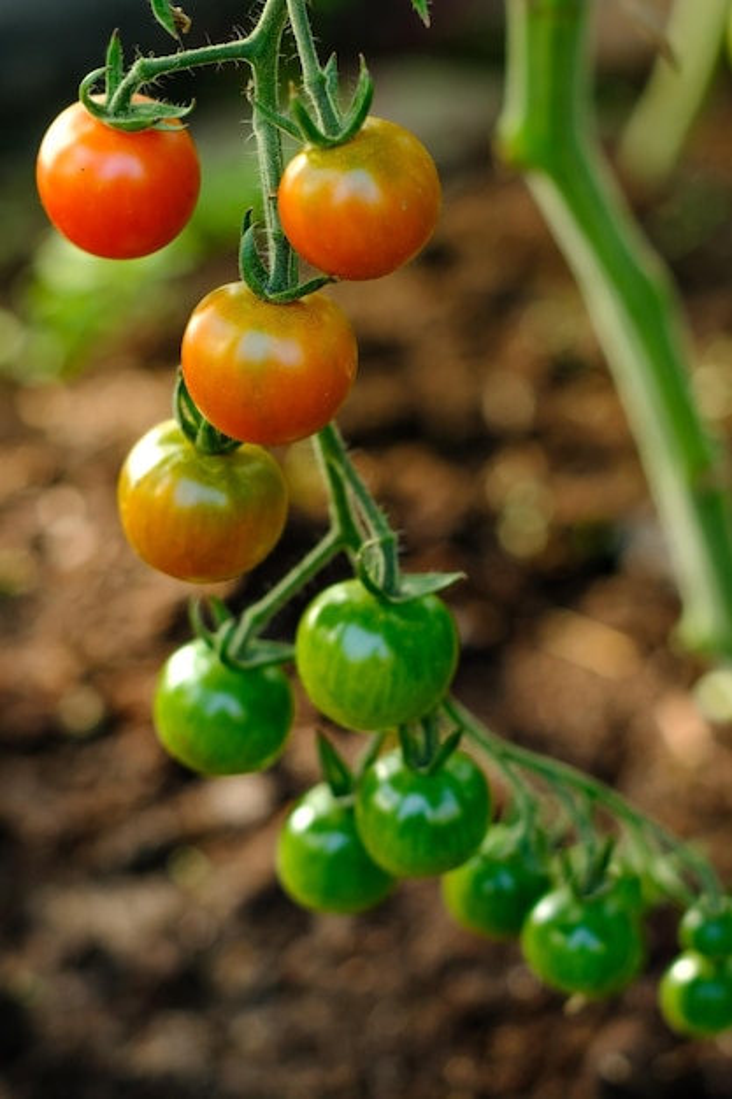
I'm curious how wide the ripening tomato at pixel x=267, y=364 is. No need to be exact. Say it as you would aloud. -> Three centimetres
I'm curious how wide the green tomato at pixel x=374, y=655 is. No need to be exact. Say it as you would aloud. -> Three centimetres
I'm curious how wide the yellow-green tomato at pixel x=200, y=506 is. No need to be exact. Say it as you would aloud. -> Three centimetres
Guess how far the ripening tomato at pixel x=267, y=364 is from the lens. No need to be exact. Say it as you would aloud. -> Thirty-four centimetres
